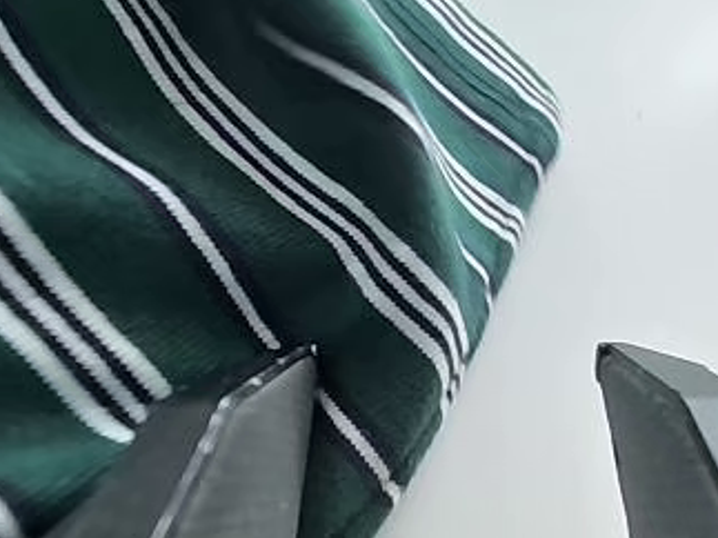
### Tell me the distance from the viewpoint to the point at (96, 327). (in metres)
0.088

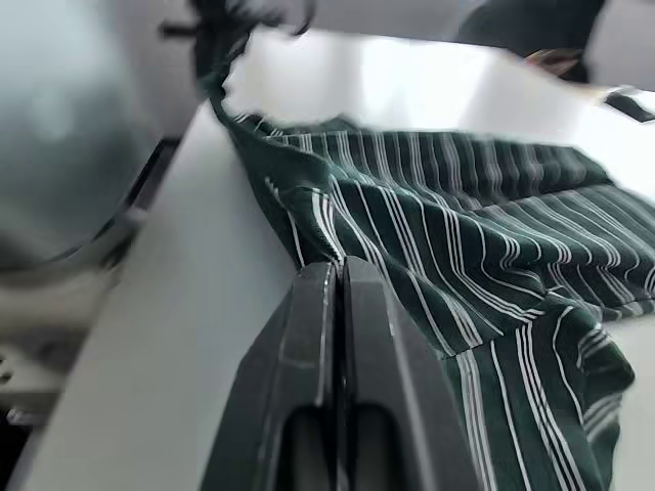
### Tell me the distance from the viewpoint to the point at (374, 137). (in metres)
0.350

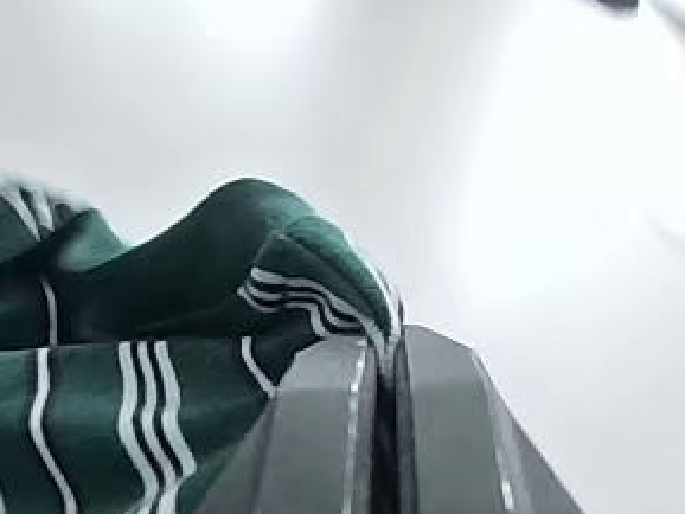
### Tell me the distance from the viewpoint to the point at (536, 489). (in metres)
0.064

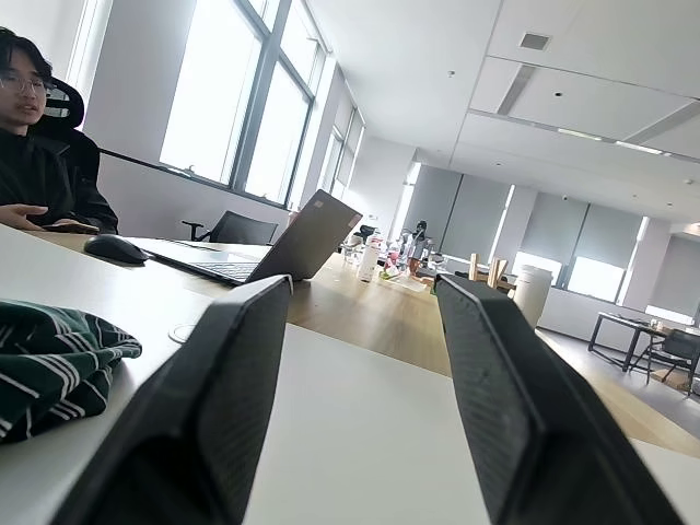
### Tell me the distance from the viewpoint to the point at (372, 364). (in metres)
0.428

